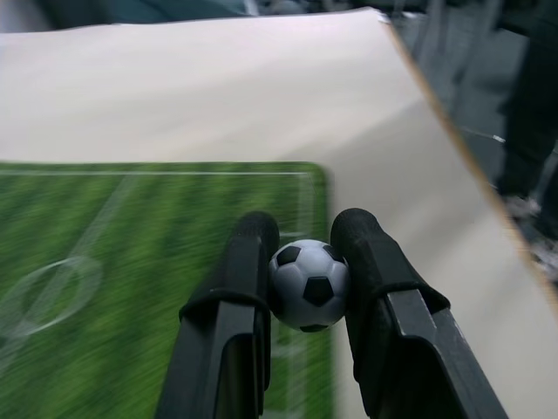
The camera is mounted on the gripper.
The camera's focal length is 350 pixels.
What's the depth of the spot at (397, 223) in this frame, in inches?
The range from the camera to the spot at (397, 223) is 6.9 in.
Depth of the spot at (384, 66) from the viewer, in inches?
In camera coordinates, the spot at (384, 66) has a depth of 14.2 in.
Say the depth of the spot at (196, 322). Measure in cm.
Looking through the camera, the spot at (196, 322) is about 6.1 cm away.
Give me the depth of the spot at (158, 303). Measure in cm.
The z-distance from the camera to the spot at (158, 303) is 14.8 cm.
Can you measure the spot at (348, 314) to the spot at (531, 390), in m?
The 3D distance between the spot at (348, 314) and the spot at (531, 390) comes to 0.078 m.
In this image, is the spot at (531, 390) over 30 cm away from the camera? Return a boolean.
False
